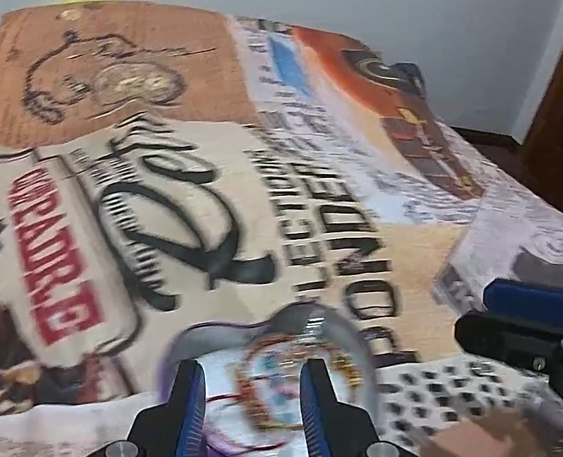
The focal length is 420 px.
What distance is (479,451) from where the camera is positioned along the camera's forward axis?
0.661 feet

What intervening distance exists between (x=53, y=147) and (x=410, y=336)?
1.298ft

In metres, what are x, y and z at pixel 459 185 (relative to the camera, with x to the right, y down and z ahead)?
(0.224, -0.057, 0.498)

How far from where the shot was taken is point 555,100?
178.3 centimetres

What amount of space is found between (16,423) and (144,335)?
86mm

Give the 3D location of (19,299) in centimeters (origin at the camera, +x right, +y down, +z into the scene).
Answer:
(-14.8, 3.8, 20.3)

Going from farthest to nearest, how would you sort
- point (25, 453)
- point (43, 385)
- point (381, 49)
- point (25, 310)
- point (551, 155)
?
point (551, 155) → point (381, 49) → point (25, 310) → point (43, 385) → point (25, 453)

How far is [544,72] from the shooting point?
1.820 meters

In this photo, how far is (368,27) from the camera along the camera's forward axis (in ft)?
4.940

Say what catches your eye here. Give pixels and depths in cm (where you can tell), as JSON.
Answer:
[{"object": "purple heart-shaped tin", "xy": [184, 354]}, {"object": "printed bedspread", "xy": [322, 120], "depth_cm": 57.3}]

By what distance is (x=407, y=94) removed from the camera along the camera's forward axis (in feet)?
2.338

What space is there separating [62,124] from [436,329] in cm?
44.6

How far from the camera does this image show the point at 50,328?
0.194m

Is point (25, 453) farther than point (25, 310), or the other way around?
point (25, 310)

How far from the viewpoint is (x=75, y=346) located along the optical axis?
0.194 metres

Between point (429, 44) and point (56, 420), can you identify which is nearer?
point (56, 420)

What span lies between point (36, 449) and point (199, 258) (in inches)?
5.66

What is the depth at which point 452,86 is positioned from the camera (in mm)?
1810
